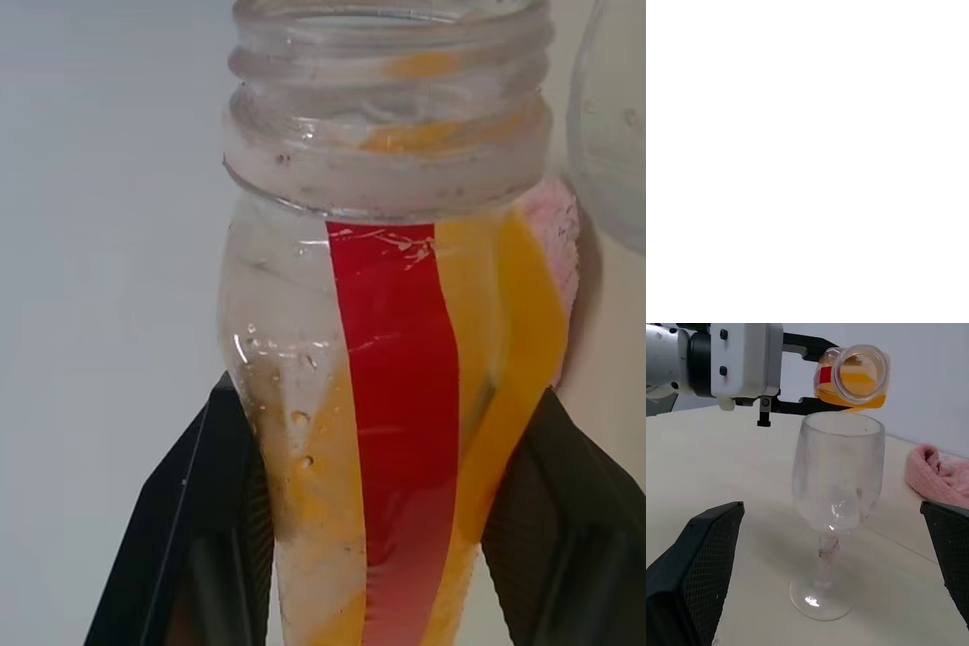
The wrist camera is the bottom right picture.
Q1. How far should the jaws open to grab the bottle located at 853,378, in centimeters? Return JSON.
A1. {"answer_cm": 5.5}

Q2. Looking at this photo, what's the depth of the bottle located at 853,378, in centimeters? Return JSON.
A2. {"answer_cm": 18.5}

